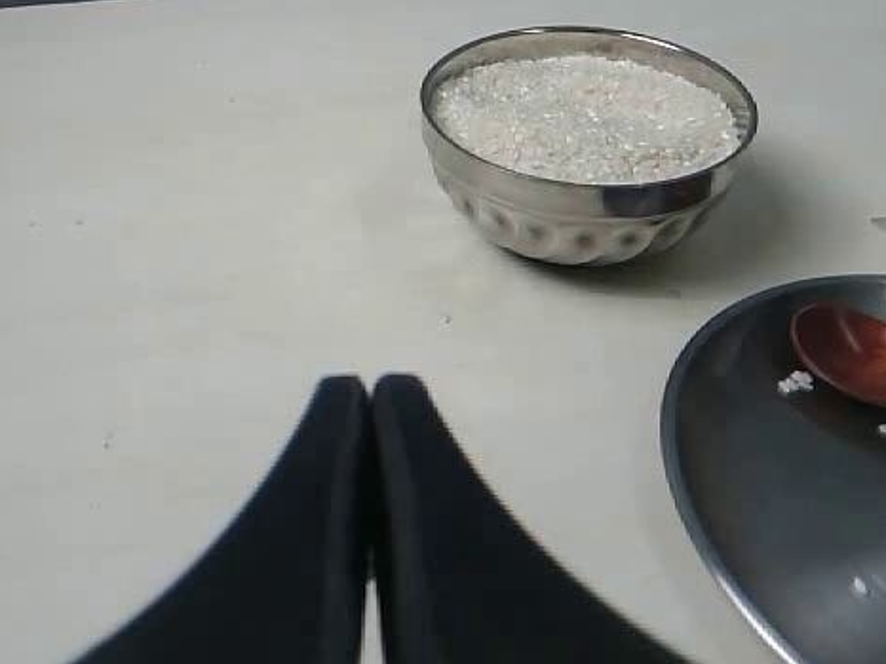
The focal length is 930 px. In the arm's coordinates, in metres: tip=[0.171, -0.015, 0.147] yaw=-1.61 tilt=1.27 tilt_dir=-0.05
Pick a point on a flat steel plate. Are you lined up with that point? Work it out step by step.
Flat steel plate: at (789, 497)
Going straight down, the gripper lands: below the picture
Error right in the picture ≈ 0.142 m
Error up in the picture ≈ 0.109 m
Picture right, in the arm's axes = (cos(yaw), sin(yaw)) = (cos(-1.61), sin(-1.61)) = (-0.039, -0.999)
Picture up, in the arm's axes = (-sin(yaw), cos(yaw)) = (0.999, -0.039)
Move = error right · picture right + error up · picture up = 0.142 · (-0.039, -0.999) + 0.109 · (0.999, -0.039) = (0.103, -0.146) m
New position = tip + move = (0.171, -0.015) + (0.103, -0.146) = (0.274, -0.161) m
Distance to move = √(0.103² + (-0.146)²) = 0.179 m
Lined up (within 0.02 m)? 0.179 ≥ 0.02, so no
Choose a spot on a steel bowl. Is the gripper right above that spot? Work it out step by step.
Steel bowl: at (588, 145)
Going straight down, the gripper lands: below the picture
Error right in the picture ≈ 0.093 m
Error up in the picture ≈ 0.234 m
Picture right, in the arm's axes = (cos(yaw), sin(yaw)) = (cos(-1.61), sin(-1.61)) = (-0.039, -0.999)
Picture up, in the arm's axes = (-sin(yaw), cos(yaw)) = (0.999, -0.039)
Move = error right · picture right + error up · picture up = 0.093 · (-0.039, -0.999) + 0.234 · (0.999, -0.039) = (0.230, -0.102) m
New position = tip + move = (0.171, -0.015) + (0.230, -0.102) = (0.401, -0.117) m
Distance to move = √(0.230² + (-0.102)²) = 0.252 m
Lined up (within 0.02 m)? 0.252 ≥ 0.02, so no
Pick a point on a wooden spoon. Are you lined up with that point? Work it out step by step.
Wooden spoon: at (879, 358)
Going straight down, the gripper lands: below the picture
Error right in the picture ≈ 0.191 m
Error up in the picture ≈ 0.161 m
Picture right, in the arm's axes = (cos(yaw), sin(yaw)) = (cos(-1.61), sin(-1.61)) = (-0.039, -0.999)
Picture up, in the arm's axes = (-sin(yaw), cos(yaw)) = (0.999, -0.039)
Move = error right · picture right + error up · picture up = 0.191 · (-0.039, -0.999) + 0.161 · (0.999, -0.039) = (0.153, -0.197) m
New position = tip + move = (0.171, -0.015) + (0.153, -0.197) = (0.324, -0.212) m
Distance to move = √(0.153² + (-0.197)²) = 0.249 m
Lined up (within 0.02 m)? 0.249 ≥ 0.02, so no
